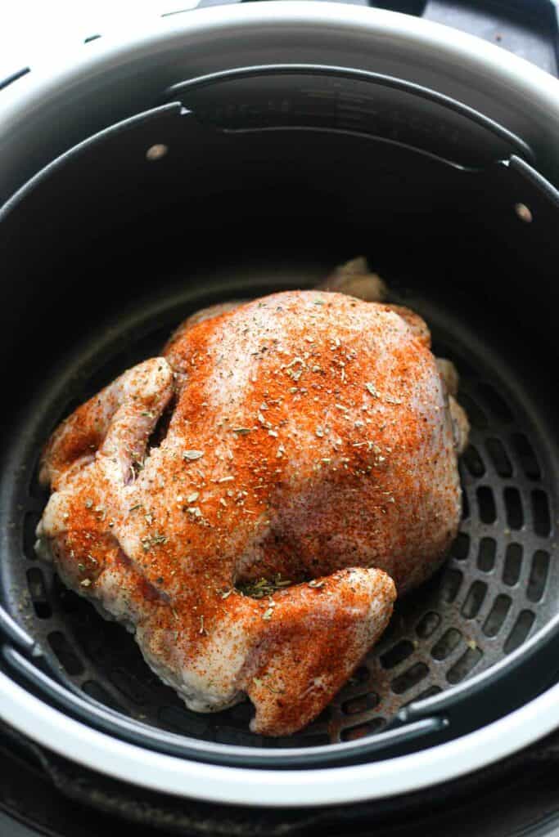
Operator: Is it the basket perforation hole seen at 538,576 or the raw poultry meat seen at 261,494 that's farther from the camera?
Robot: The basket perforation hole is farther.
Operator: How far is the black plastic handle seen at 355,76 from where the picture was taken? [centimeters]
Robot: 56.1 cm.
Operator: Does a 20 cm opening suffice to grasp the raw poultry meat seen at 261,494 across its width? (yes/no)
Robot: yes
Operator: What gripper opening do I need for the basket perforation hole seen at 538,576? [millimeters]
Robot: The basket perforation hole seen at 538,576: about 8 mm.
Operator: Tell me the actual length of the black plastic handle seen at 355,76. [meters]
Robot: Somewhere around 0.149 m.
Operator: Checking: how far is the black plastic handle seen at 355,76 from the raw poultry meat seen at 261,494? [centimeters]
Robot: About 17.6 cm apart.
